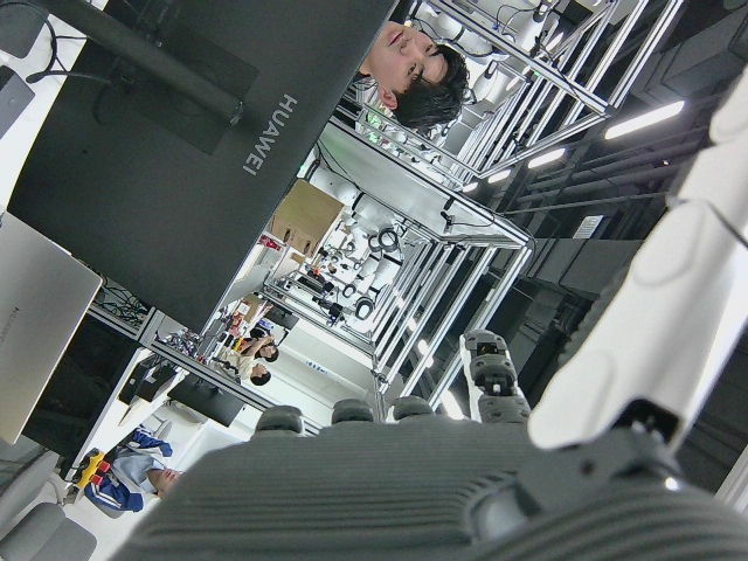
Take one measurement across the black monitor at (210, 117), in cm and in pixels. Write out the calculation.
True span ~ 31.5 cm
Opposite edges: (90, 46), (297, 168)
Span in the image = sqrt((297 - 90)**2 + (168 - 46)**2) = 240 px
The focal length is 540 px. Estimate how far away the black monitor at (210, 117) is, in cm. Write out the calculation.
Depth = focal length * true span / span in the image = 540 * 31.5 / 240 = 70.9 cm
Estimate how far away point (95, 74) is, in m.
0.694
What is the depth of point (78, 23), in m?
0.594
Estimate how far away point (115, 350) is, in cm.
224.4
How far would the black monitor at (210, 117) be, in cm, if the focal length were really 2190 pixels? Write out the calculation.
Depth = focal length * true span / span in the image = 2190 * 31.5 / 240 = 287.4 cm
